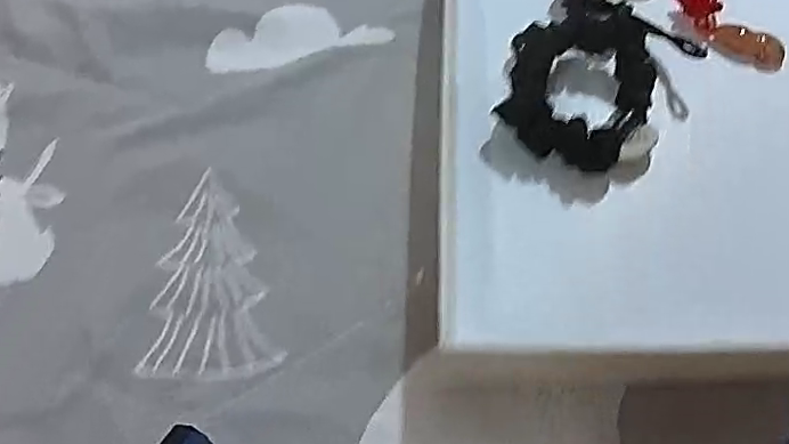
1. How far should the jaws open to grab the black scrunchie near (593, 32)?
5.4 centimeters
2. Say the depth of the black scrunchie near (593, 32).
27.2 centimeters
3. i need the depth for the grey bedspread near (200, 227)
24.0 centimeters
